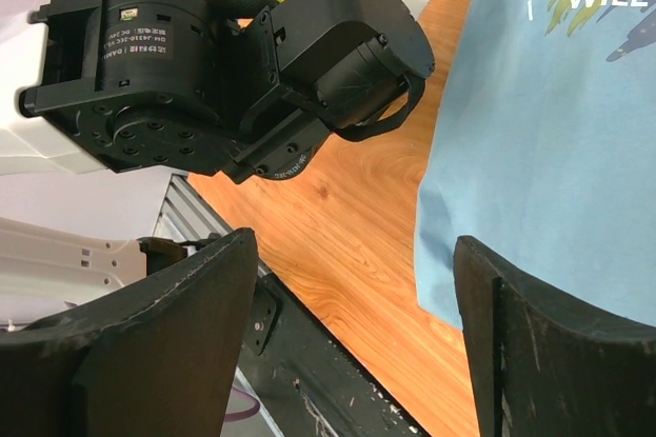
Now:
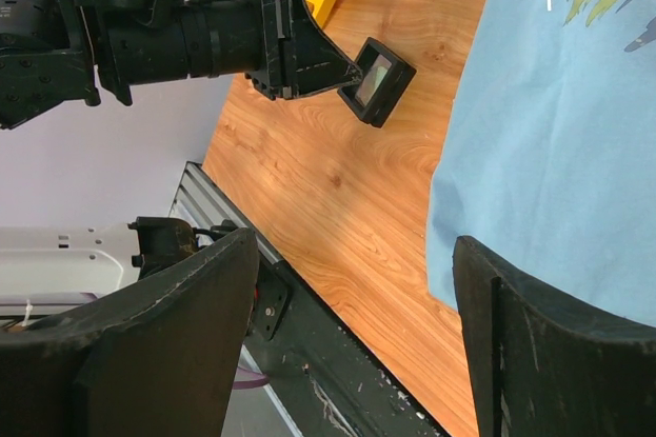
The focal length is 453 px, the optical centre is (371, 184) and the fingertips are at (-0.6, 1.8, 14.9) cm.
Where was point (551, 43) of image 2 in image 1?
[533, 53]
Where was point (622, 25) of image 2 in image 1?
[604, 35]
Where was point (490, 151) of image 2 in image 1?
[476, 161]
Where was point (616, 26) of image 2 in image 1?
[597, 36]
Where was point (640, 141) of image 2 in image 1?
[625, 151]
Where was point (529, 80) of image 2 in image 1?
[512, 89]
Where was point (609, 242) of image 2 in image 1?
[596, 252]
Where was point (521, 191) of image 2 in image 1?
[508, 201]
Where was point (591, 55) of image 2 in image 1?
[573, 64]
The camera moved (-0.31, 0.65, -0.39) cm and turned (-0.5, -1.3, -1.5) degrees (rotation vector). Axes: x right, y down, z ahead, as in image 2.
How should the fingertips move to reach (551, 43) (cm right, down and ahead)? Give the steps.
In image 1: (533, 53)
Lens distortion: small
Corrected for the turn = (533, 53) rotated by (0.5, 1.3, 1.5) degrees = (549, 52)
Disparity in y = 52 − 43 = 9 px, too small to triangulate
Depth ≈ 28.0 cm
Right of the camera = (x − centre x) × depth ÷ focal length = (551 − 371) × 28.0 ÷ 453 = 11.1 cm
Down from the camera = (y − centre y) × depth ÷ focal length = (43 − 184) × 28.0 ÷ 453 = -8.7 cm
From the fingertips = (right, down, depth) − fingertips = (11.1, -8.7, 28.0) − (-0.6, 1.8, 14.9) = (11.7, -10.5, 13.1) cm
Between the fingers? no
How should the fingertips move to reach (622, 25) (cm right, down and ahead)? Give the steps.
In image 1: (604, 35)
Lens distortion: small
Corrected for the turn = (604, 35) rotated by (0.5, 1.3, 1.5) degrees = (622, 35)
Disparity in y = 35 − 25 = 10 px
Pixels from centre = 35 − 184 = -149 px
Depth = (focal length × move down − pixels from centre × move ahead) ÷ disparity = (453 × 0.65 − (-149) × (-0.39)) ÷ 10 = (294.45 − 58.11) ÷ 10 = 236.34 ÷ 10 = 23.6 cm
Right of the camera ≈ 13.2 cm
Down from the camera ≈ -8.4 cm
From the fingertips = (right, down, depth) − fingertips = (13.2, -8.4, 23.6) − (-0.6, 1.8, 14.9) = (13.8, -10.2, 8.7) cm
Between the fingers? no
